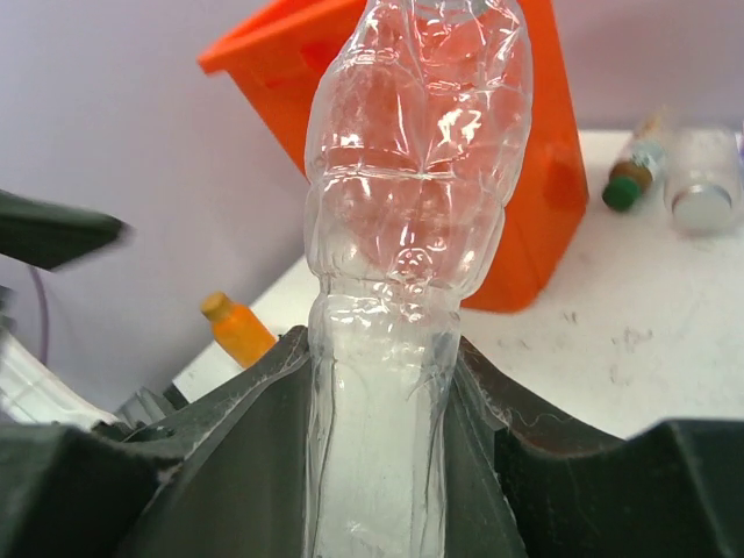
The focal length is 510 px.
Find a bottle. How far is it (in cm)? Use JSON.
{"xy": [241, 334], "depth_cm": 69.9}
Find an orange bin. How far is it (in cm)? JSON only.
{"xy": [276, 52], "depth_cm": 43.1}
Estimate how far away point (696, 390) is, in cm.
43.0
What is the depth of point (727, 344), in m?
0.45
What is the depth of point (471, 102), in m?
0.11
